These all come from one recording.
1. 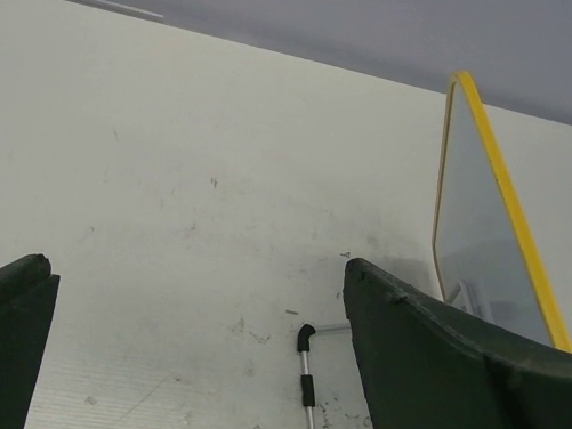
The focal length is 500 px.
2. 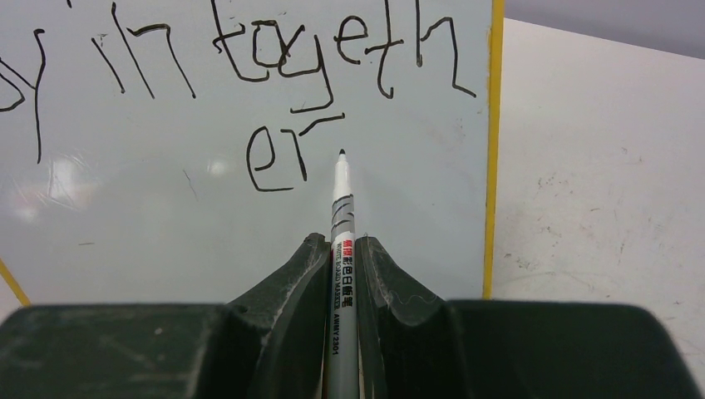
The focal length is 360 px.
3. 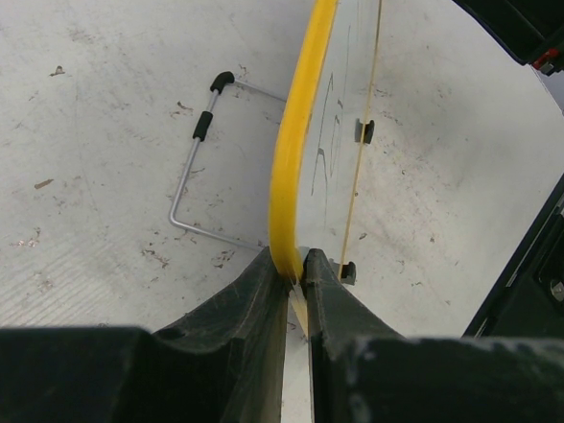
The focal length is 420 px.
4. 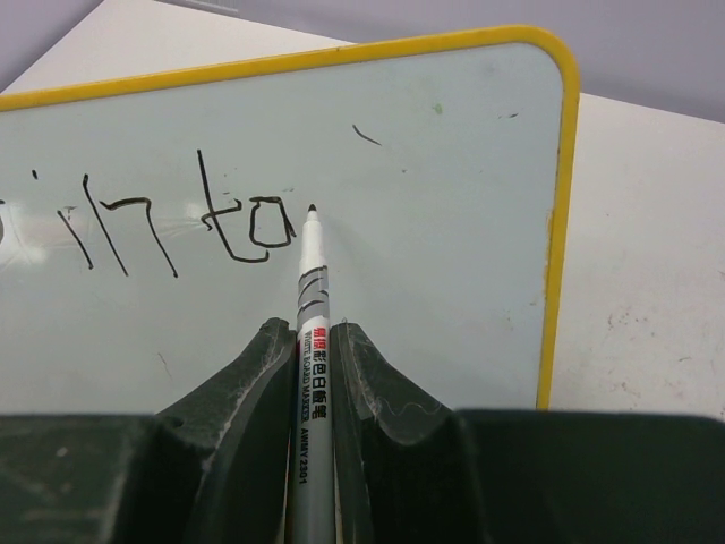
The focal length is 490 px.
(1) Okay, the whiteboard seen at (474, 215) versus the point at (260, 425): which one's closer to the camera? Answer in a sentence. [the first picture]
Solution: The nearer one is the whiteboard seen at (474, 215).
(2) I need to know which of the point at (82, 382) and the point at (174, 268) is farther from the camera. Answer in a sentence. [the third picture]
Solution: It's the point at (174, 268).
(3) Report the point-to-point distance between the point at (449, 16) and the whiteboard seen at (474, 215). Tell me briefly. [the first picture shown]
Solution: Around 0.421m.
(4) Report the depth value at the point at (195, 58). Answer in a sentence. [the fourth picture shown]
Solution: The point at (195, 58) sits about 0.606m away.
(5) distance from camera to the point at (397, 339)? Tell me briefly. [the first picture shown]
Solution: Close to 0.109m.
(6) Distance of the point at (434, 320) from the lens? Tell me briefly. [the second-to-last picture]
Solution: Roughly 0.422m.
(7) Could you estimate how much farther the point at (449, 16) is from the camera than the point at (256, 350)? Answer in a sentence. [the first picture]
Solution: Depth difference is 0.203m.
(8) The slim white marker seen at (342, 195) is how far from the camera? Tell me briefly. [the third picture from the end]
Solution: Around 0.159m.
